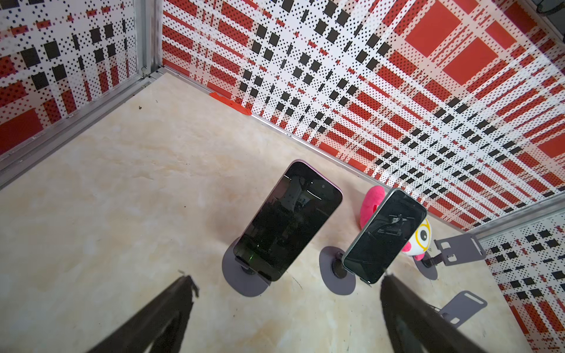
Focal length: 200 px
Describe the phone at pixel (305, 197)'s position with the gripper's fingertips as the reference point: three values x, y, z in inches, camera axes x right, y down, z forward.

[0.9, -1.0, 5.2]

